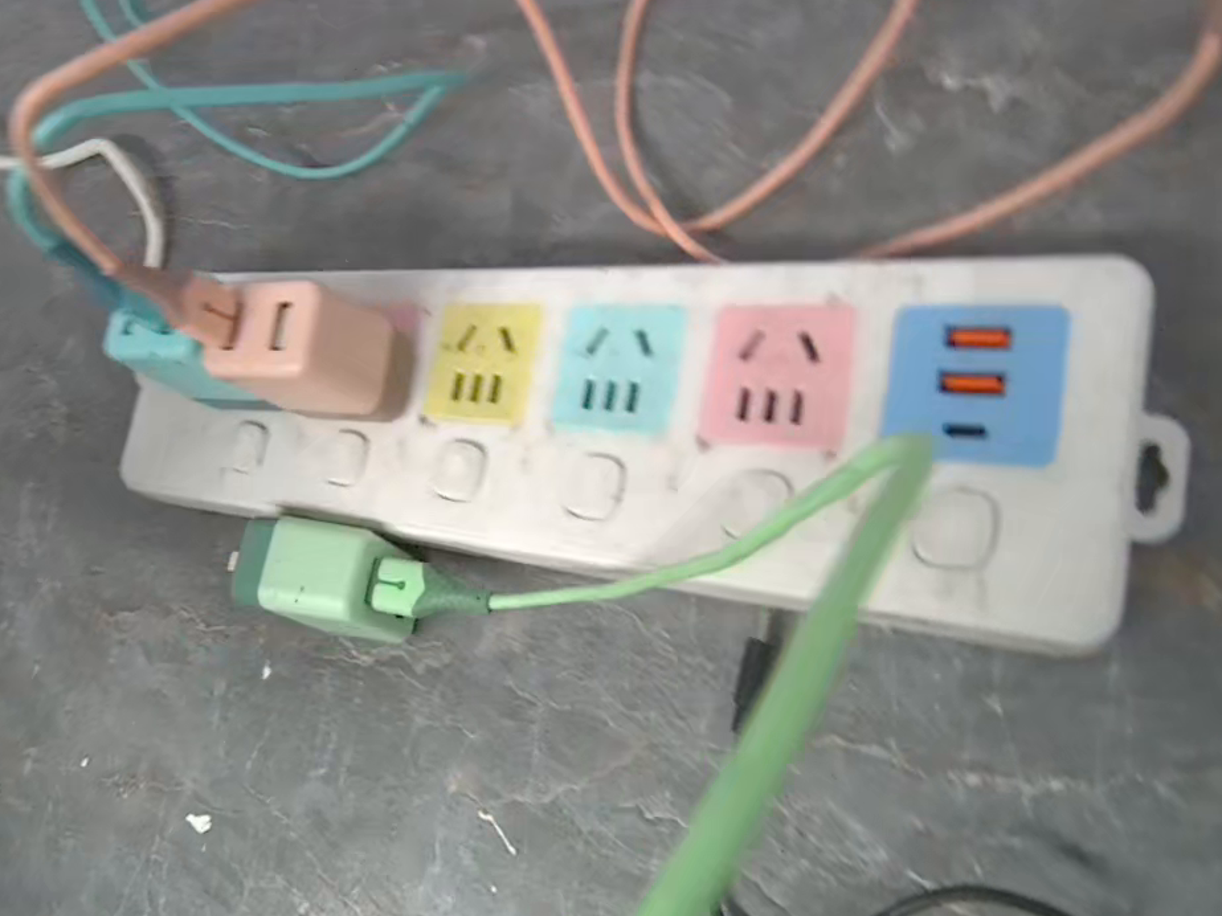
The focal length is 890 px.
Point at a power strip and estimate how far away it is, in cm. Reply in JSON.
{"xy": [618, 413], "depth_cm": 23.5}
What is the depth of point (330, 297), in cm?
23.5
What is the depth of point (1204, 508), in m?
0.20
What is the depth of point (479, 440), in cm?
25.4
